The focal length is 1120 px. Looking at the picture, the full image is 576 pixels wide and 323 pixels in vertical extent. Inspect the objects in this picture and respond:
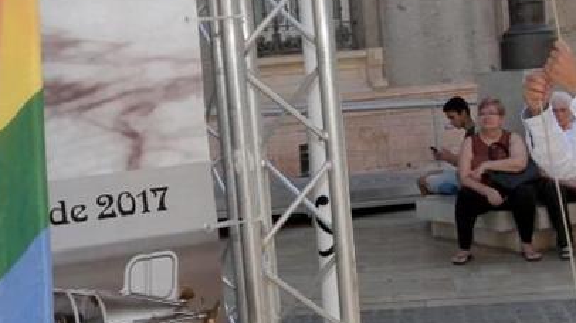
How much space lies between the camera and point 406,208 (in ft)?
40.6

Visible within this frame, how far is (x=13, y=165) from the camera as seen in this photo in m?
2.58

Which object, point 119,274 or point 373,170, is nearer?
point 119,274

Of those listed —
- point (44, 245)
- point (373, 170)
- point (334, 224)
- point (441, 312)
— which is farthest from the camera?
point (373, 170)

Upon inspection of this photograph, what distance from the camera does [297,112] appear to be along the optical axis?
3675 millimetres

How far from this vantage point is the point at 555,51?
3333 mm

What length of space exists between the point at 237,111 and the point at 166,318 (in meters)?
0.65

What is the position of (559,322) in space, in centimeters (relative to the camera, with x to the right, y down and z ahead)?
(162, 96, 682)

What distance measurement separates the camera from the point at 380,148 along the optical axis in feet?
47.2

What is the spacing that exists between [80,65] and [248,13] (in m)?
0.81

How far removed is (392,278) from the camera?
8.61 m

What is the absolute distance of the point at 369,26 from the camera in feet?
49.1

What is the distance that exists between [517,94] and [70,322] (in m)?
8.02

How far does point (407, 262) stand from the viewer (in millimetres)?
9218

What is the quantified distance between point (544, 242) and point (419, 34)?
20.2ft

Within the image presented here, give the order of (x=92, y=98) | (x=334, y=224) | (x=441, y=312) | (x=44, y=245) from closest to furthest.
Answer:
(x=44, y=245) < (x=92, y=98) < (x=334, y=224) < (x=441, y=312)

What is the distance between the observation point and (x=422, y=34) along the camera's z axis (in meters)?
14.9

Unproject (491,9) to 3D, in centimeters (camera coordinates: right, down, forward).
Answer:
(273, -205, 1527)

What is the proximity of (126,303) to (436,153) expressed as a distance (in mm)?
7227

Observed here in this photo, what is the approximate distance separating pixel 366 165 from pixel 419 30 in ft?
6.55

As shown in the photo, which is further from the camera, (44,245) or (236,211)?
(236,211)

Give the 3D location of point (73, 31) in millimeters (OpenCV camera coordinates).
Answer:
(-579, -350, 2998)
